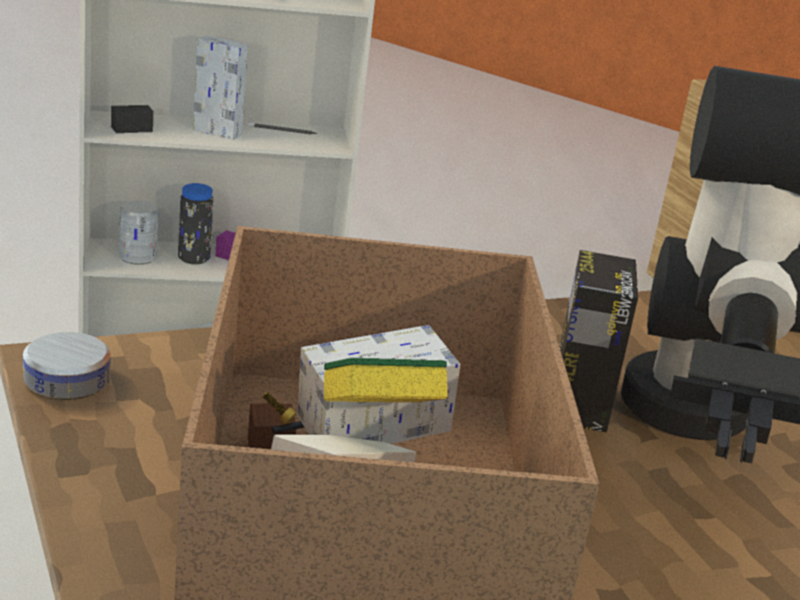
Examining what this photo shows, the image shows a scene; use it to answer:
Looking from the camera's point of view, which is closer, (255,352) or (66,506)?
(66,506)

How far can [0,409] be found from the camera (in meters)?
2.36

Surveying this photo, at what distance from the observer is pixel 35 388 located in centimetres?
118.9

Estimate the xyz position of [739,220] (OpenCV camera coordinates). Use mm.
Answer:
(330, -77, 1170)

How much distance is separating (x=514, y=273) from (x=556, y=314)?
291 mm

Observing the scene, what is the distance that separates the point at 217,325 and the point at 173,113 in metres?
1.44

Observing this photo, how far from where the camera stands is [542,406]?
1.07m

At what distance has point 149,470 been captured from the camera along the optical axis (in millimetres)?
1105

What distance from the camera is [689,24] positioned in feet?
14.71

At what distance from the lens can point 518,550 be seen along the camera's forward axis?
894mm

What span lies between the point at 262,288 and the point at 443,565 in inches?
16.87

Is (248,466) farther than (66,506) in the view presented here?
No

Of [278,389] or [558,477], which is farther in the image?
[278,389]

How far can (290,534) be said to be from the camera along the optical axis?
34.76 inches

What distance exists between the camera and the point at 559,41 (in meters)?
4.82

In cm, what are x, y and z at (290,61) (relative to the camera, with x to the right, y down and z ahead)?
(-21.5, -46.7, 235.7)

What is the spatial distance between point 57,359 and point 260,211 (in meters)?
1.32
